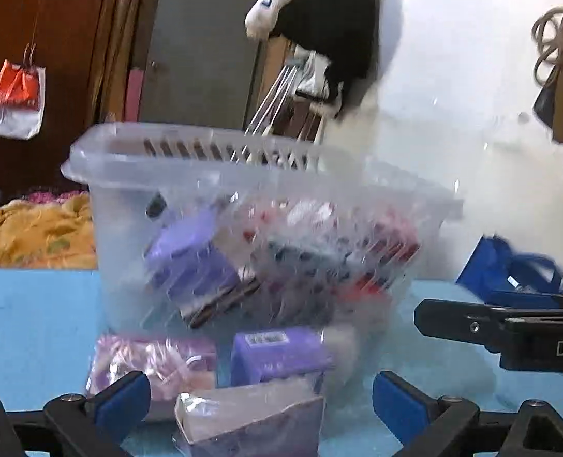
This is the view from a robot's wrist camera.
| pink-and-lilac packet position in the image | (158, 360) |
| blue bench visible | yes |
